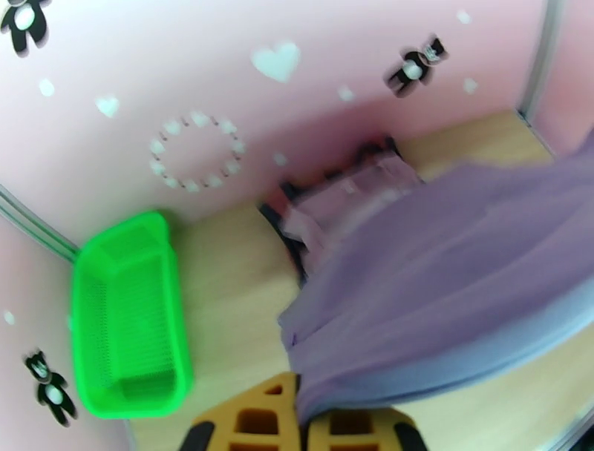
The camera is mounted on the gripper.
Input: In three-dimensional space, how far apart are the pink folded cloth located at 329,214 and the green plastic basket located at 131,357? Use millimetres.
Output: 471 mm.
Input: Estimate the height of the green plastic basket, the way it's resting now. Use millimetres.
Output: 97 mm.
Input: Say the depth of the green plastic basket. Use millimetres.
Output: 505 mm.
